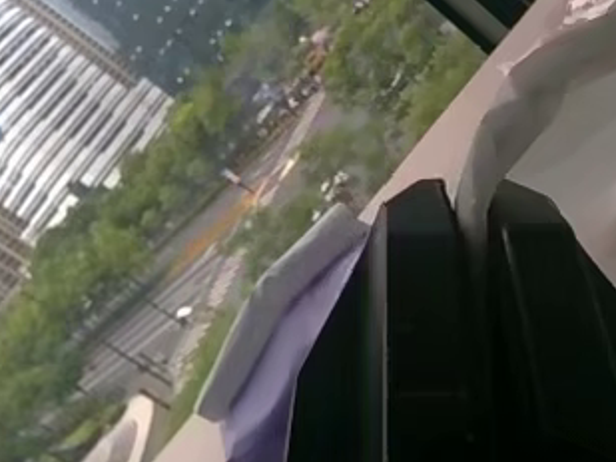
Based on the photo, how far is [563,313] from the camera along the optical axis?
68 millimetres

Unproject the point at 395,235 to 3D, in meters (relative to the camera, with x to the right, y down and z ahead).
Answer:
(0.009, 0.000, 0.076)

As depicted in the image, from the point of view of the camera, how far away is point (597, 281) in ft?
0.226

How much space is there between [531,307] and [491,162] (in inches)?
1.01

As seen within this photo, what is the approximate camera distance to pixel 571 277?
0.069 metres

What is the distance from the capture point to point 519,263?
2.79 inches

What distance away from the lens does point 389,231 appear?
77mm

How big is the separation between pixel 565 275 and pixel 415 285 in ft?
0.044

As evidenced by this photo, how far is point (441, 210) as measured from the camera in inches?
3.23

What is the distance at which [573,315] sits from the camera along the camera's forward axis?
0.068 metres

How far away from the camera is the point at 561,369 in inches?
2.65

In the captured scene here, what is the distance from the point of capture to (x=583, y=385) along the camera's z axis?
2.58 inches

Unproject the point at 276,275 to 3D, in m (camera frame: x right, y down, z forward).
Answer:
(-0.014, 0.020, 0.374)

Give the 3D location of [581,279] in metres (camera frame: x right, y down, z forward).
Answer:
(0.024, 0.004, 0.069)
